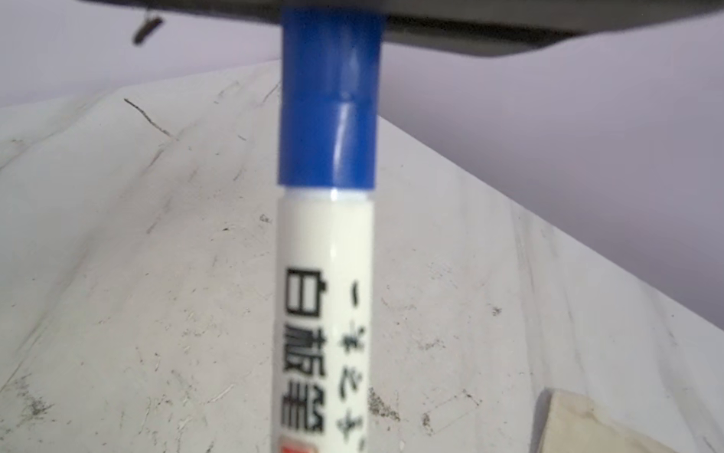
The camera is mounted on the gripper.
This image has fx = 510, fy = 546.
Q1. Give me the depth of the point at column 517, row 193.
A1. 65.6 centimetres.

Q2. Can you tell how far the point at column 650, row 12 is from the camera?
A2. 5.5 centimetres.

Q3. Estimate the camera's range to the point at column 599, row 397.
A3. 39.4 centimetres.

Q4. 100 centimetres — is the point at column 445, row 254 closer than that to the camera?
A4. Yes.

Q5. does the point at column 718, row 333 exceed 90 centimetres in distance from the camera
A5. No.

